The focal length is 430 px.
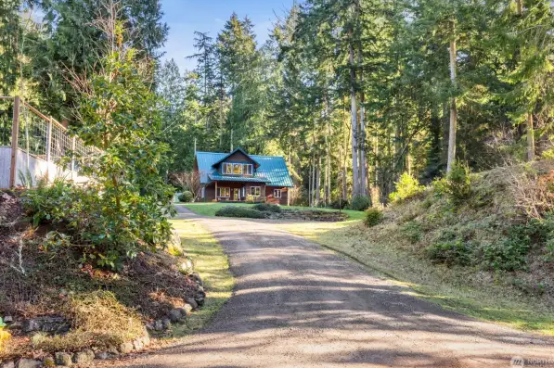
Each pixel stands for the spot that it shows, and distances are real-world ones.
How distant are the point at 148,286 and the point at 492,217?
1038cm

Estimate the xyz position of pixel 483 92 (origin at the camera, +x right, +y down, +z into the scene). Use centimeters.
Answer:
(1104, -490, 2265)

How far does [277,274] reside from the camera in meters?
10.3

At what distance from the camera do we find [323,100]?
37570 mm

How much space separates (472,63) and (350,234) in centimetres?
1365

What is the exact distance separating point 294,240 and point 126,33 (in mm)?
14165

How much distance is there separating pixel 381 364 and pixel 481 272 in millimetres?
7206

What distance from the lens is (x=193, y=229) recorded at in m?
17.6

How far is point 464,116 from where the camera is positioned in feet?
86.6

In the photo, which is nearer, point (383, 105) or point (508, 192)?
point (508, 192)

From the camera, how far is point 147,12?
23.9m

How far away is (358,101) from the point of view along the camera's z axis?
1436 inches

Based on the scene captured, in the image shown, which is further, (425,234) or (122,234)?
(425,234)

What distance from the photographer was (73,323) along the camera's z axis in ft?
19.9

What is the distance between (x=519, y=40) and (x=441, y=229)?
7.07 meters

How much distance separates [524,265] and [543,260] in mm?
445

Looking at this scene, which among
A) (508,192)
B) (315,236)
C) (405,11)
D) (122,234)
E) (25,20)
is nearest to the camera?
(122,234)

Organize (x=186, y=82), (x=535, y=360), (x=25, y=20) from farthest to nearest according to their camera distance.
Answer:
(x=186, y=82) > (x=25, y=20) > (x=535, y=360)

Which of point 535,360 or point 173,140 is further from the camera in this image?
point 173,140

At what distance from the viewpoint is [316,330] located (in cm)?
670

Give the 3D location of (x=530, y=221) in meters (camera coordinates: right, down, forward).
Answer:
(7.17, 1.05, 12.02)

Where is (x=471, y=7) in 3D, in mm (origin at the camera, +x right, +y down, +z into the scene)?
(8570, -7753, 18653)

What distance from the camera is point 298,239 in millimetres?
15566
